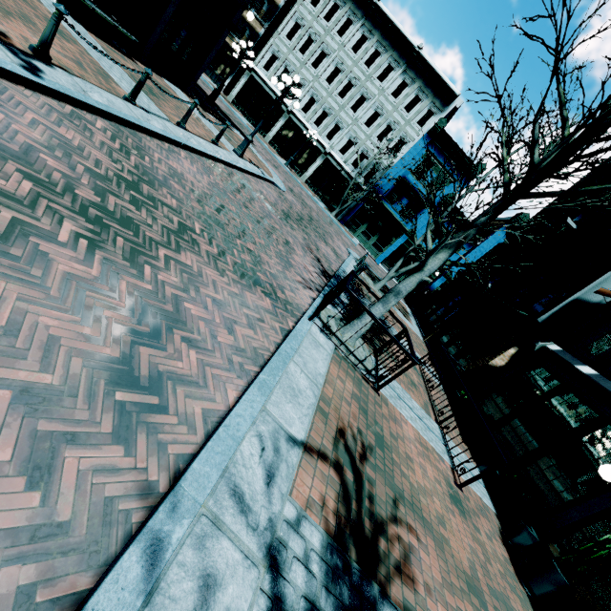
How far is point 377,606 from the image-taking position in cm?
270

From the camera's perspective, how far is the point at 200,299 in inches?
162

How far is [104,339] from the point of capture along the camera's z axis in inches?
105

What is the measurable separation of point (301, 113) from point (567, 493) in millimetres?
30740

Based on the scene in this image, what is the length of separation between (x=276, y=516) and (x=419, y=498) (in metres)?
3.07

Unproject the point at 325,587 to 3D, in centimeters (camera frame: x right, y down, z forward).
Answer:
(16, 227, 246)

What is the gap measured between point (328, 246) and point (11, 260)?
13.3 m

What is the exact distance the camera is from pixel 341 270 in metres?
12.3

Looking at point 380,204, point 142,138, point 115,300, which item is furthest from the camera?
point 380,204

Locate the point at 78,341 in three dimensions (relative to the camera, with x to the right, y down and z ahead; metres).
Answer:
(-1.84, 0.29, 2.48)

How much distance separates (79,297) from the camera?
276cm

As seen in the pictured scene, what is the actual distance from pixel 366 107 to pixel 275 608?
3140 centimetres

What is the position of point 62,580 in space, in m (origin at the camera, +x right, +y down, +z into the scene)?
(-1.25, 1.41, 1.57)

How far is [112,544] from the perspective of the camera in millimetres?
1802

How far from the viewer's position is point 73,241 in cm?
315

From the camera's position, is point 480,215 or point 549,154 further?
point 480,215

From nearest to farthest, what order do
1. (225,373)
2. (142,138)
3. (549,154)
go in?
(225,373) < (549,154) < (142,138)

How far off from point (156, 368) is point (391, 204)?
92.8ft

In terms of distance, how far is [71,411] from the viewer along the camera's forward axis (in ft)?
6.90

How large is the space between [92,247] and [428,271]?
223 inches

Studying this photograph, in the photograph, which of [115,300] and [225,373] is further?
[225,373]

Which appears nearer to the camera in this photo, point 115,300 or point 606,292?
point 115,300

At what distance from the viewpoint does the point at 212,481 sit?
7.69 ft
